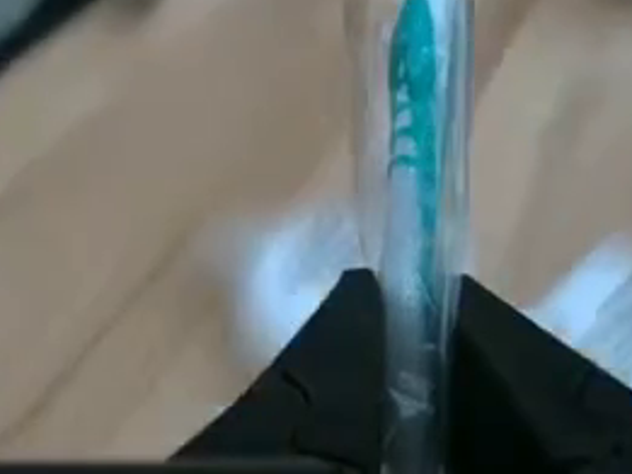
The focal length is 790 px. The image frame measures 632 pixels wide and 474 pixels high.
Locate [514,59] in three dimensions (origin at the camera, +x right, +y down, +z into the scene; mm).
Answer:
(103, -93, 399)

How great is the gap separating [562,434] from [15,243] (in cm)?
24.3

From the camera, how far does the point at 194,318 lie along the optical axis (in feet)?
0.881

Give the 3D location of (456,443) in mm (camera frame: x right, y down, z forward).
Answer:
(15, 22, 88)

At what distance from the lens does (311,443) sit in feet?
0.203

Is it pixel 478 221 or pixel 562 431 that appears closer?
pixel 562 431

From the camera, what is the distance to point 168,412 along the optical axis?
0.247m

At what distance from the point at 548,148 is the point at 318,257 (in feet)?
0.488

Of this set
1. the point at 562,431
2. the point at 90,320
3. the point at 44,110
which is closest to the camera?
the point at 562,431

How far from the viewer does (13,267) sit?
0.266 meters

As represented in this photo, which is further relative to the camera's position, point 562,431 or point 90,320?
point 90,320

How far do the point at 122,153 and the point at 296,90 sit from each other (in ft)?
0.284

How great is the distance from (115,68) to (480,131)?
0.166 meters

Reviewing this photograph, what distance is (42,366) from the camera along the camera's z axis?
0.811 feet

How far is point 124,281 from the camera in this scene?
27.2cm

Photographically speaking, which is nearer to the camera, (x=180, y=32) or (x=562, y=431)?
(x=562, y=431)

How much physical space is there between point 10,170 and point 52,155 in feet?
0.053

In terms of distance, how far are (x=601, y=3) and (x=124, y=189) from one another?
1.025 feet

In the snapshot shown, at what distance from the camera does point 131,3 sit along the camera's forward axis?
0.365m

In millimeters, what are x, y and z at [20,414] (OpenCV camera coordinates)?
(-87, 52, 237)

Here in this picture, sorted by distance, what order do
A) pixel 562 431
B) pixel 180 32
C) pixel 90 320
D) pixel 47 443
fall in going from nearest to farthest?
pixel 562 431
pixel 47 443
pixel 90 320
pixel 180 32

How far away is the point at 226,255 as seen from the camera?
0.287 meters

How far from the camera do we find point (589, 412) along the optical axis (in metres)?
0.068
